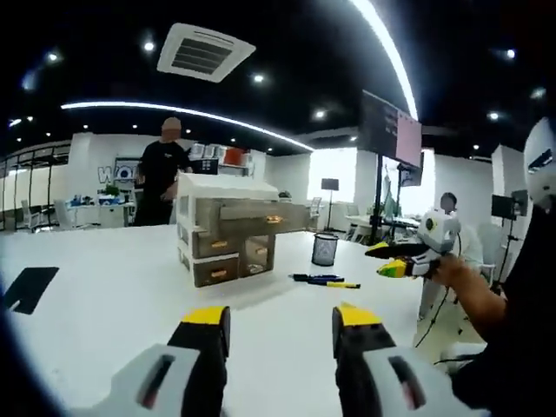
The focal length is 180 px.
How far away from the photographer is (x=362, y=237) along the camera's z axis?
256.2 centimetres

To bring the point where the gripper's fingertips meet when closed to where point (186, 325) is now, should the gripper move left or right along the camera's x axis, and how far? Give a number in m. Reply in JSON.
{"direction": "left", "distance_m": 0.048}

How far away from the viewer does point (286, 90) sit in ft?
8.772

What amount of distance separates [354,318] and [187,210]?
38.8 centimetres

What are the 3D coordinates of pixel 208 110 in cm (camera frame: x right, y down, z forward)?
(-165.0, -246.8, 331.6)

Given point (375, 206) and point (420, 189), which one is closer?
point (375, 206)

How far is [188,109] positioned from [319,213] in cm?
427.3

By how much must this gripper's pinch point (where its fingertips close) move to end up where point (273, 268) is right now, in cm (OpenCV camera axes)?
(-2.2, 8.5, 38.5)

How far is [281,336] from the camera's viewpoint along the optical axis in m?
0.254

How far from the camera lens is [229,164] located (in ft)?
17.665

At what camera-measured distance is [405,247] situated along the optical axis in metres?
0.288

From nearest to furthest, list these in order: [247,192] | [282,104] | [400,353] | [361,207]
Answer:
[400,353] < [247,192] < [282,104] < [361,207]

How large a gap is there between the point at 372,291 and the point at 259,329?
1.023 feet

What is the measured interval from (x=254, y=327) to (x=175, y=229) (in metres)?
0.819

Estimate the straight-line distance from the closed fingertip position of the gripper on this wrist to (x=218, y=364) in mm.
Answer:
71

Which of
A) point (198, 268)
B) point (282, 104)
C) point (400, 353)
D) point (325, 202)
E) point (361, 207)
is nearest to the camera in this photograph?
point (400, 353)

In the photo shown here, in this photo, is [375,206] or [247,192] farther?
[375,206]

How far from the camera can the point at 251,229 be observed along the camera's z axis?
0.992 feet

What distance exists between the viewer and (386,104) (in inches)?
30.64

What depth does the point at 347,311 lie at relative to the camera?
94 mm

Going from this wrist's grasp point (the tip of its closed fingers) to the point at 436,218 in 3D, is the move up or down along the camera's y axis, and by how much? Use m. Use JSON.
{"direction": "up", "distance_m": 0.055}

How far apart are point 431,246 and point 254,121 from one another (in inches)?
182.86

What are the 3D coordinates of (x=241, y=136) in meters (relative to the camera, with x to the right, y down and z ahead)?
(-1.232, -2.601, 5.139)

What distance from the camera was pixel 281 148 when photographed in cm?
593.3

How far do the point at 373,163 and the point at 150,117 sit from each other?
6.025m

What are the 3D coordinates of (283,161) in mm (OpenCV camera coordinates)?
(61, -2157, 6346)
